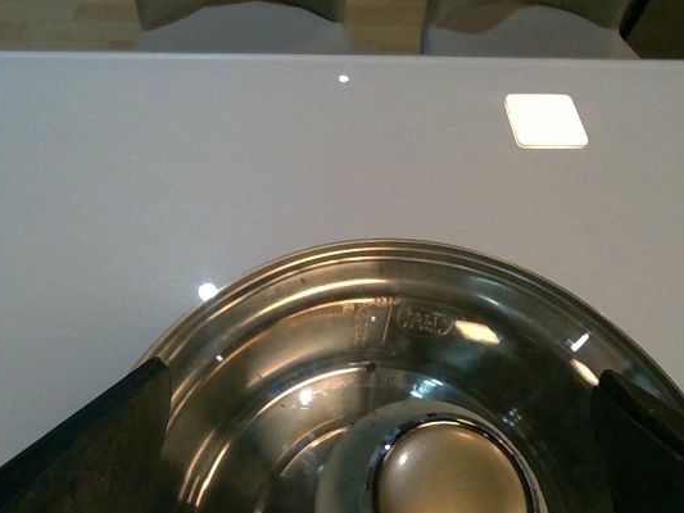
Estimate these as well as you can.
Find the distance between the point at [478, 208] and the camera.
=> Approx. 449 millimetres
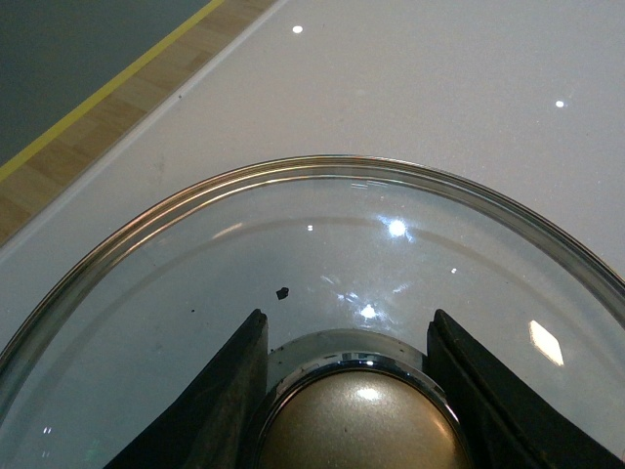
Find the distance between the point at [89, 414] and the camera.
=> Approx. 144 millimetres
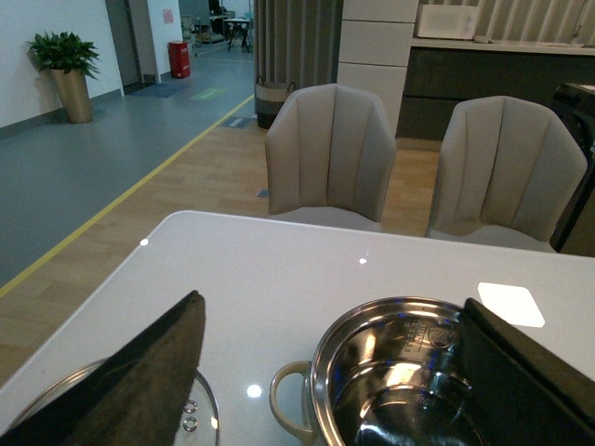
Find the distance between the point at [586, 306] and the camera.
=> Approx. 632 millimetres
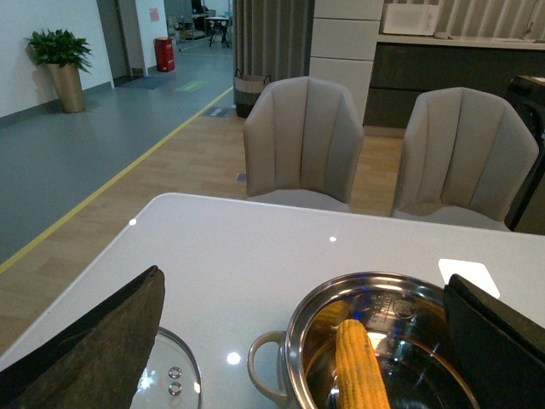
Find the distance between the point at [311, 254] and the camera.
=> Approx. 687 millimetres
